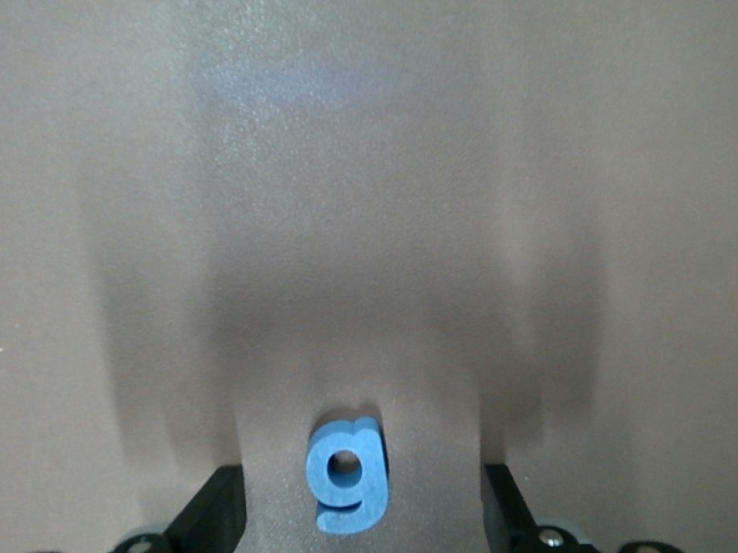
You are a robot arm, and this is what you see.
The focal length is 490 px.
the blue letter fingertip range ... 2.0 centimetres
